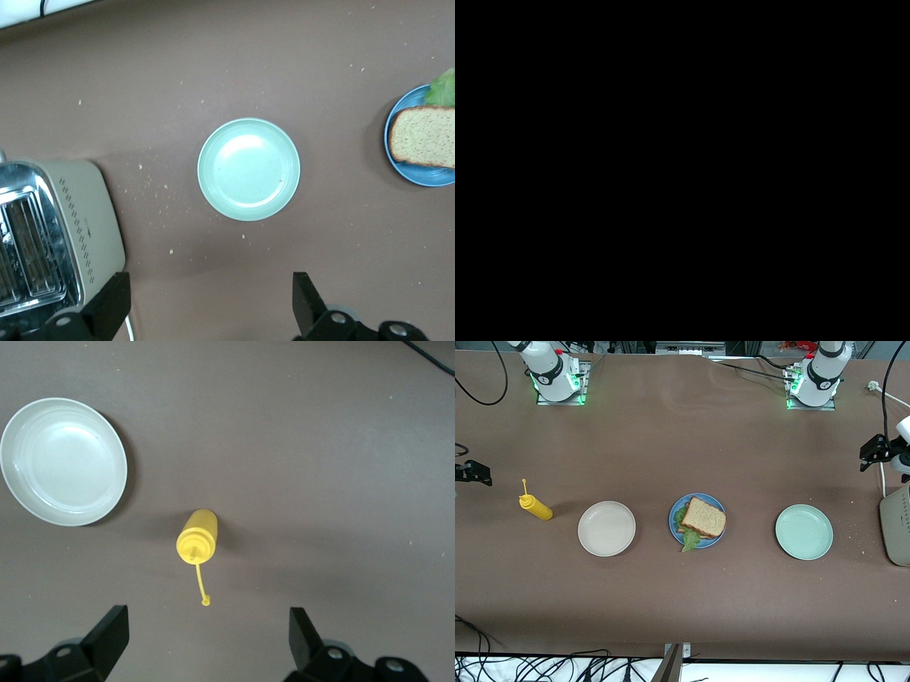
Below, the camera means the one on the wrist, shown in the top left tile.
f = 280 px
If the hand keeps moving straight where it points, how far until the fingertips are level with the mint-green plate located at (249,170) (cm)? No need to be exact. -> Approximately 39 cm.
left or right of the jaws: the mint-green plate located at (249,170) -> It's right for the mint-green plate located at (249,170).
